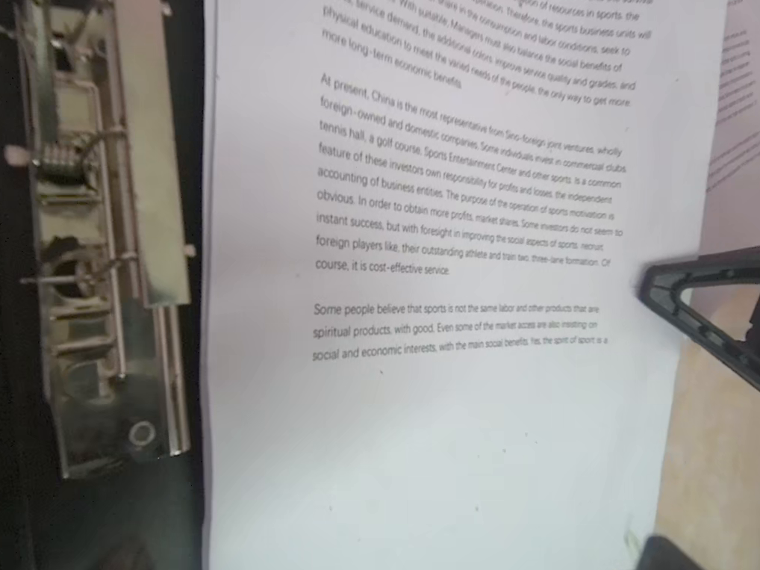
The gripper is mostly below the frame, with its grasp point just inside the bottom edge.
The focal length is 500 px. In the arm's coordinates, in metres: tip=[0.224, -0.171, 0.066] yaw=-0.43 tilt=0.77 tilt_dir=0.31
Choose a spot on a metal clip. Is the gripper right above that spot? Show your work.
Metal clip: at (104, 202)
Spot straight below the gripper: (262, 476)
Error right in the image: about -0.041 m
Error up in the image: about 0.067 m
Image right, in the arm's axes = (cos(yaw), sin(yaw)) = (cos(-0.43), sin(-0.43)) = (0.909, -0.417)
Image up, in the arm's axes = (-sin(yaw), cos(yaw)) = (0.417, 0.909)
Move = error right * image right + error up * image up = -0.041 * (0.909, -0.417) + 0.067 * (0.417, 0.909) = (-0.009, 0.078) m
Target = tip + move = (0.224, -0.171) + (-0.009, 0.078) = (0.215, -0.093) m
Length of the move = sqrt((-0.009)^2 + 0.078^2) = 0.079 m
Lined up (within 0.02 m)? 0.079 >= 0.02, so no
